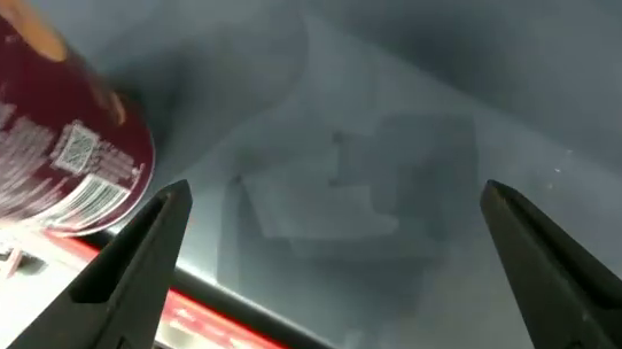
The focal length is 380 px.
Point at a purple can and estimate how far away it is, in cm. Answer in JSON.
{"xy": [32, 137], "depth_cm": 9.2}
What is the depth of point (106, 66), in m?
0.17
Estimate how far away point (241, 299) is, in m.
0.16
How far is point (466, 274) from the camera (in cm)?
17.2
